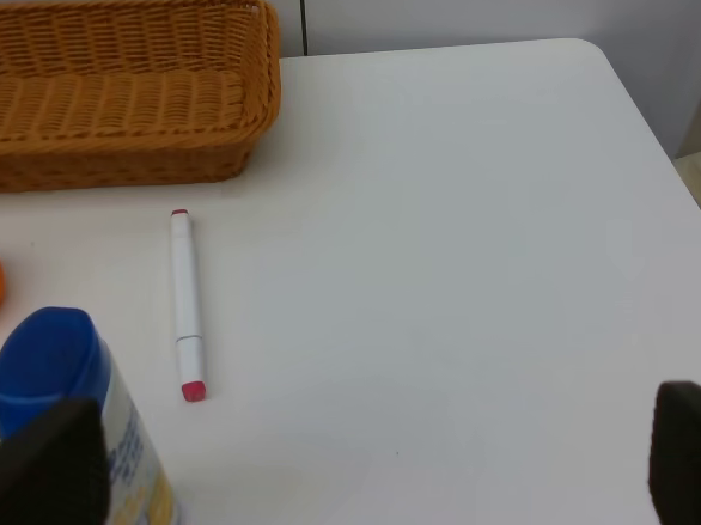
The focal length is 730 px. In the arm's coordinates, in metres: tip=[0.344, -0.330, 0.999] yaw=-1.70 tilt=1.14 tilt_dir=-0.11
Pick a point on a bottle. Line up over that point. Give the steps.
Bottle: pixel (53, 358)
Where the gripper would land: below the picture
Offset right in the picture: about -0.105 m
Offset up in the picture: about 0.082 m
Picture right, in the arm's axes = (cos(yaw), sin(yaw)) = (cos(-1.70), sin(-1.70)) = (-0.129, -0.992)
Picture up, in the arm's axes = (-sin(yaw), cos(yaw)) = (0.992, -0.129)
Move = offset right * picture right + offset up * picture up = -0.105 * (-0.129, -0.992) + 0.082 * (0.992, -0.129) = (0.095, 0.094) m
Target = tip + move = (0.344, -0.330) + (0.095, 0.094) = (0.439, -0.236) m
Distance to move = sqrt(0.095^2 + 0.094^2) = 0.134 m
Lined up already (within 0.02 m)? 0.134 >= 0.02, so no
